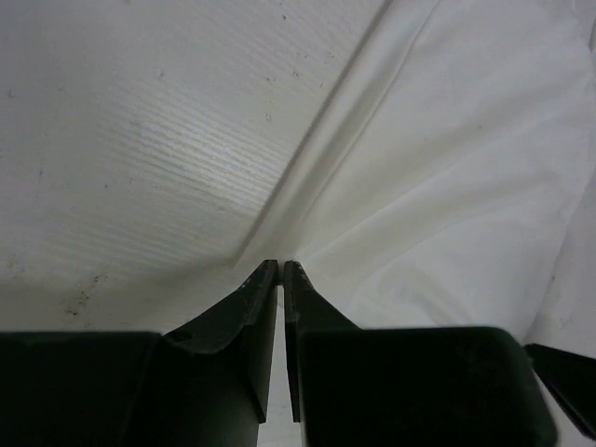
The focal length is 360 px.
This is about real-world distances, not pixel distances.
How far is pixel (86, 195) located from pixel (248, 224)?
=> The straight-line distance between pixel (86, 195) and pixel (248, 224) is 2.6 inches.
Could you estimate how far pixel (86, 195) is from the camera?
=> The photo places pixel (86, 195) at a depth of 4.9 inches.
For my depth test, please say which of pixel (373, 195) and pixel (52, 155) is the farther object.
=> When pixel (373, 195) and pixel (52, 155) are compared by camera distance, the farther is pixel (373, 195).
